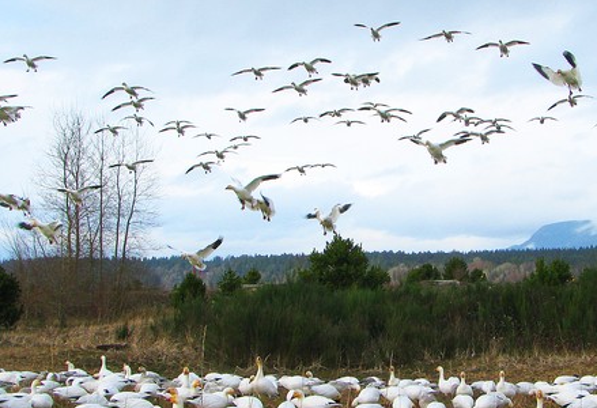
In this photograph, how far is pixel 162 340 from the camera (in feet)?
60.4

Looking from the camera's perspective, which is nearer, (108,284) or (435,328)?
(435,328)

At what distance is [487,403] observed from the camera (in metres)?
8.39

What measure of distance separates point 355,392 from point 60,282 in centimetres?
2218

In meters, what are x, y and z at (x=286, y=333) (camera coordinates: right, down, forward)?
(-0.26, 2.73, 16.15)

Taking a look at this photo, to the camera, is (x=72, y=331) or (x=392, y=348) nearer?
(x=392, y=348)

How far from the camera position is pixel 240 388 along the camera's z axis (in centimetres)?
1051

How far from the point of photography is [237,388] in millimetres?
10814

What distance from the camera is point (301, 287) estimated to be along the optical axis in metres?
19.8

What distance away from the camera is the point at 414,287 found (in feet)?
68.6

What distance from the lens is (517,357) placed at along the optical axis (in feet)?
52.1

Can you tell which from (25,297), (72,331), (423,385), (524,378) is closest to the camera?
(423,385)

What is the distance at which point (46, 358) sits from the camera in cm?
1633

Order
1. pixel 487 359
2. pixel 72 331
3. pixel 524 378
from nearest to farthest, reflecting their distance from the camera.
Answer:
pixel 524 378 → pixel 487 359 → pixel 72 331

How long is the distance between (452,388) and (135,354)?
8223 millimetres

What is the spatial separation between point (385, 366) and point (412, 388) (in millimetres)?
6318

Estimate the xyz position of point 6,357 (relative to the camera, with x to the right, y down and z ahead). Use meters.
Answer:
(-6.18, 3.24, 16.48)

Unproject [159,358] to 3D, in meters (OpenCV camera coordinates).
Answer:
(-2.96, 3.30, 16.50)

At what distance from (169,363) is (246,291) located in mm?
4587

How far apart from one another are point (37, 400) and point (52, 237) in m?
7.03

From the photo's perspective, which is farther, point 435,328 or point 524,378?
point 435,328

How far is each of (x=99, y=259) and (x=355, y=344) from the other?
2169cm

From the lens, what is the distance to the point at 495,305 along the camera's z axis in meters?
18.7
